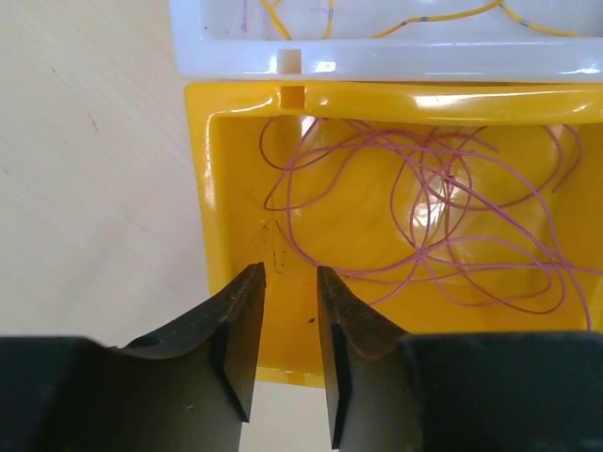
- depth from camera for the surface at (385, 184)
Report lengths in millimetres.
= 191
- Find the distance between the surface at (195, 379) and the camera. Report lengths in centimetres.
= 7.3
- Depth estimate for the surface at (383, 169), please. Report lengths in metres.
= 0.188
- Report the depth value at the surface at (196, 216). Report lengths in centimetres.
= 22.0
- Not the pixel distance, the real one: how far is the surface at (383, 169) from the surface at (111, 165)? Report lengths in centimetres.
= 15.6
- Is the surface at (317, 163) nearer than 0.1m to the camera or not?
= no
